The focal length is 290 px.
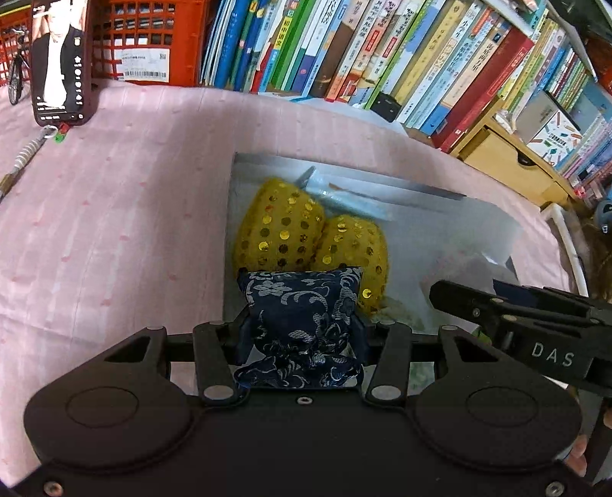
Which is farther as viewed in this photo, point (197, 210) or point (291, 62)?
point (291, 62)

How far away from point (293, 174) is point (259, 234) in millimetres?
72

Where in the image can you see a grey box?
(344, 168)

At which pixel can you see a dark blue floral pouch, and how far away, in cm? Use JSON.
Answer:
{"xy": [300, 306], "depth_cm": 12.9}

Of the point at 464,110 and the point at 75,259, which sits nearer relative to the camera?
the point at 75,259

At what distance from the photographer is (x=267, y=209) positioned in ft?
0.583

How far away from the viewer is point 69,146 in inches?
7.31

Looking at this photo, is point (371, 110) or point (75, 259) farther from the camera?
point (371, 110)

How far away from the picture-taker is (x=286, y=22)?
0.231m

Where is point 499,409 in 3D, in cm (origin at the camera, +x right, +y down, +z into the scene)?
(4.3, 3.8, 4.4)

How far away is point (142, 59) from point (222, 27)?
3.55 inches

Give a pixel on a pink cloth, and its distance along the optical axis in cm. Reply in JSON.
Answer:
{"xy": [114, 213], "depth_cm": 17.6}

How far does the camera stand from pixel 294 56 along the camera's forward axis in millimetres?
280

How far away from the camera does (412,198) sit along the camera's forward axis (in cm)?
26.4

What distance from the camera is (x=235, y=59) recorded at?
10.42 inches

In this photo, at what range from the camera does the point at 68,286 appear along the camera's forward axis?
0.463ft

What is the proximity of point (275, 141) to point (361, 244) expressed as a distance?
14.5 cm

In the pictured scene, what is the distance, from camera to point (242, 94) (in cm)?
28.0

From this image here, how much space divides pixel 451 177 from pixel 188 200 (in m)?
0.322

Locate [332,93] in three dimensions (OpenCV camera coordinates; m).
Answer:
(0.037, -0.188, 0.330)
